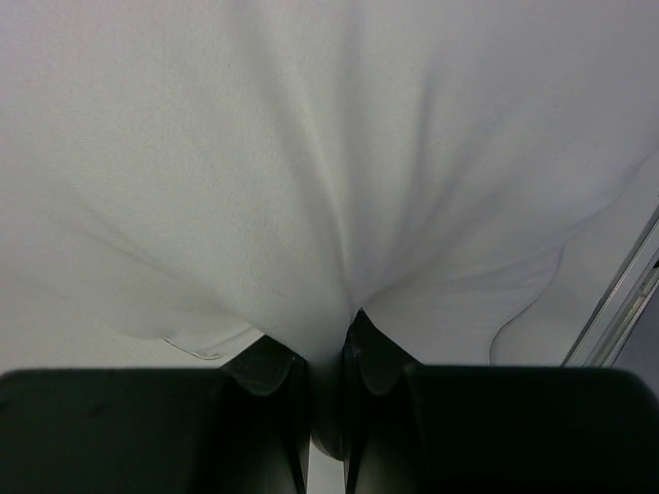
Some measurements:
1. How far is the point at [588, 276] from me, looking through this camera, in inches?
Estimated at 11.0 in.
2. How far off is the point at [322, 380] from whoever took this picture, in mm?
109 mm.
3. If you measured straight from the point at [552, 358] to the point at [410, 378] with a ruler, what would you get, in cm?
approx 30.2 cm
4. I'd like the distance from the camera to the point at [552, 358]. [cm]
Roughly 29.2 cm.
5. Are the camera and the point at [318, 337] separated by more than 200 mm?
no
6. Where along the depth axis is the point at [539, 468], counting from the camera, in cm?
It's about 3.0 cm away.
